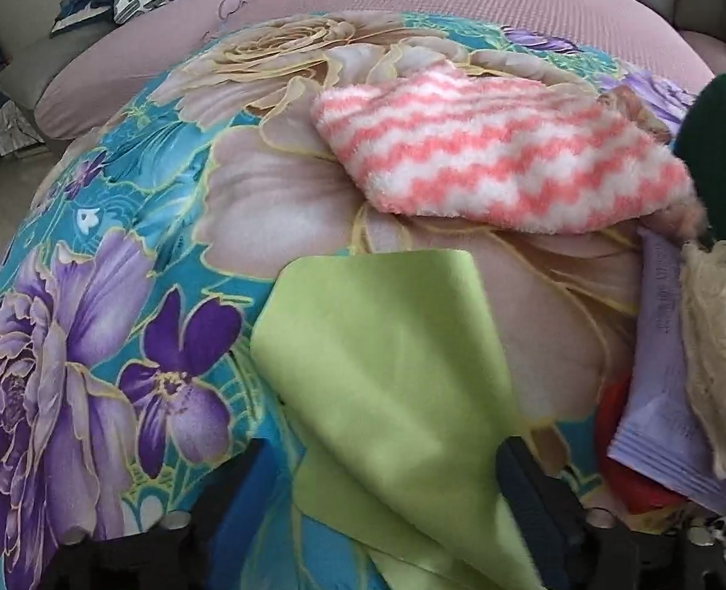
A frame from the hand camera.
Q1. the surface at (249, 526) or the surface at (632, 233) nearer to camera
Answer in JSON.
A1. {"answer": "surface at (249, 526)"}

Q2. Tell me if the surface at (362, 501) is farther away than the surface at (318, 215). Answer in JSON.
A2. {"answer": false}

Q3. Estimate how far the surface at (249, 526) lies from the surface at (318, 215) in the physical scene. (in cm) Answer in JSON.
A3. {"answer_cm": 12.3}

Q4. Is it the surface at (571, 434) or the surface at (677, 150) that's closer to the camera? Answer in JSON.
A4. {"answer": "surface at (571, 434)"}

